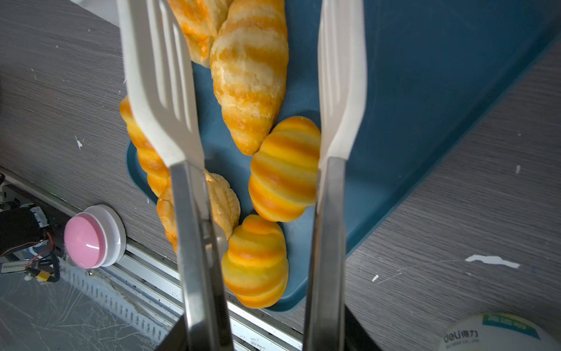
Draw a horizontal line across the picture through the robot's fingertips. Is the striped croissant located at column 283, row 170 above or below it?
Above
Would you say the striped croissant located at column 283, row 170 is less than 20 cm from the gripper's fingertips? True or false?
True
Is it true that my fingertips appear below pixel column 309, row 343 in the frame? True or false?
False
